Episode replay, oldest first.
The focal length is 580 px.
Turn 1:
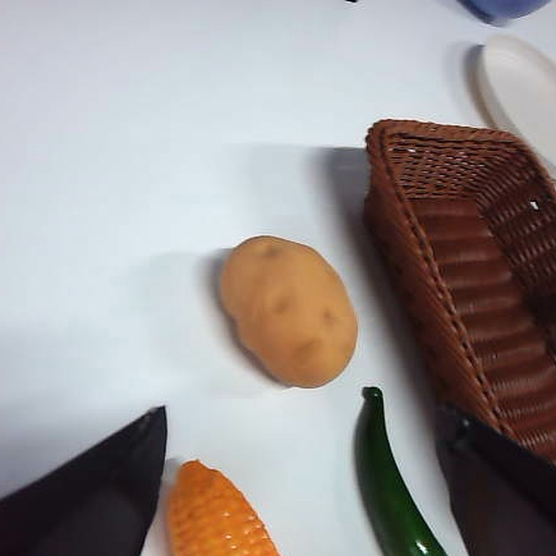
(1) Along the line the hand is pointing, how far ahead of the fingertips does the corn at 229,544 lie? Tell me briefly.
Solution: 8.2 centimeters along the approach axis.
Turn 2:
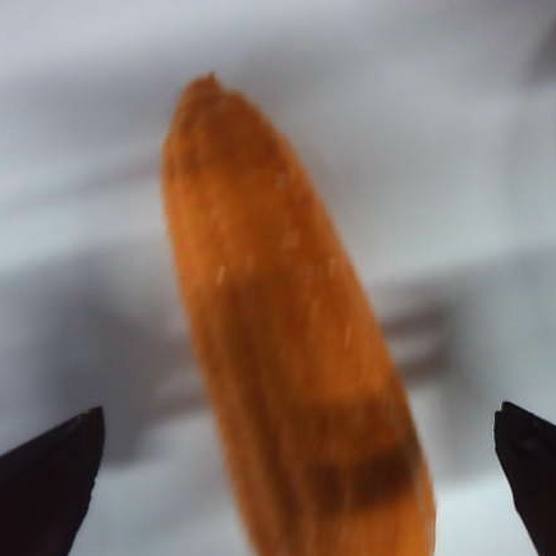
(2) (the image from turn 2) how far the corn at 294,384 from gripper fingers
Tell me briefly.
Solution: approx 1.1 centimeters
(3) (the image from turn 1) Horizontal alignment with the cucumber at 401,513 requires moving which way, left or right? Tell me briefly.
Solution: Right, as far as I can tell.
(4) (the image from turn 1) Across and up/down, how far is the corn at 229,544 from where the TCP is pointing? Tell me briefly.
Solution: Translate 3.1 centimeters left and 11.0 centimeters down.
